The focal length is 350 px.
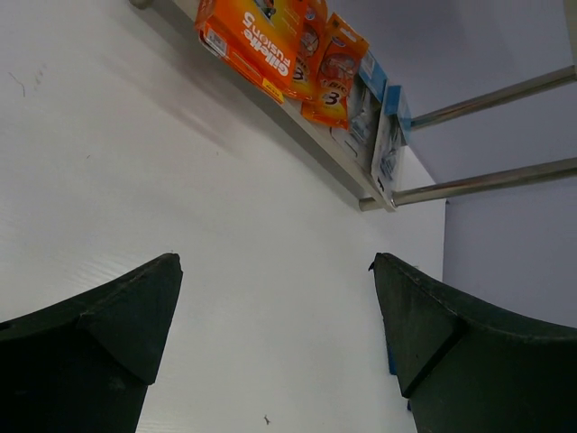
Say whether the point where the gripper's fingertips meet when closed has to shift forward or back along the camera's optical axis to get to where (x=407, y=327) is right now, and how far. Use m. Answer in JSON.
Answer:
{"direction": "back", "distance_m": 0.039}

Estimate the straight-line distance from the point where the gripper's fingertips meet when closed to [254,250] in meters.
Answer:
0.293

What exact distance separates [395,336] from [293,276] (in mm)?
365

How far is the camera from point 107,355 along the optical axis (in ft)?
0.298

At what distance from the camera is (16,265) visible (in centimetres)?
26.0

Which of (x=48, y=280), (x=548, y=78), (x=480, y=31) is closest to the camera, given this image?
(x=48, y=280)

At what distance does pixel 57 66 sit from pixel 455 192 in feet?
1.687

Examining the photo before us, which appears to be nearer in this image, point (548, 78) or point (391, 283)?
point (391, 283)

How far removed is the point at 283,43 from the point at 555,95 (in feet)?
1.887

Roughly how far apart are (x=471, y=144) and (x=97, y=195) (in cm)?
78.5

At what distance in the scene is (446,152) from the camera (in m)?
0.848

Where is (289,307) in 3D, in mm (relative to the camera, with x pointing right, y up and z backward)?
(-1, -115, -473)

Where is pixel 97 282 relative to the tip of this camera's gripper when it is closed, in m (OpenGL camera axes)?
(-0.160, -0.036, -0.151)

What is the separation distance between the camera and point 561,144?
2.429 feet

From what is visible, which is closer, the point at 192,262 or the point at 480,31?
the point at 192,262

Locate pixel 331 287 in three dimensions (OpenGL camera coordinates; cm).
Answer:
(6.2, -10.2, -54.6)

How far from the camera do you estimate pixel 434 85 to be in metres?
0.690

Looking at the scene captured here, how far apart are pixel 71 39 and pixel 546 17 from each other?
2.110 ft

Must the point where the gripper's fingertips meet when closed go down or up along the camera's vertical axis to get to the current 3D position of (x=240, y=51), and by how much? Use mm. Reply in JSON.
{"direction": "up", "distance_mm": 168}

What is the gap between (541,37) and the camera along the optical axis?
0.561 metres

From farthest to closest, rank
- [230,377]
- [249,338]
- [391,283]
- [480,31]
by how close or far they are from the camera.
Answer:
[480,31], [249,338], [230,377], [391,283]

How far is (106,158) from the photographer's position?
0.320 meters

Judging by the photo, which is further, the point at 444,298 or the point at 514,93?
the point at 514,93

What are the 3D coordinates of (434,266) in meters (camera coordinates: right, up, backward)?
(0.351, -0.110, -0.863)

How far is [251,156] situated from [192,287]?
184 millimetres

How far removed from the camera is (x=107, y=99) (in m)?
0.327

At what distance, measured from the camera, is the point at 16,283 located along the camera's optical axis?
0.259 metres
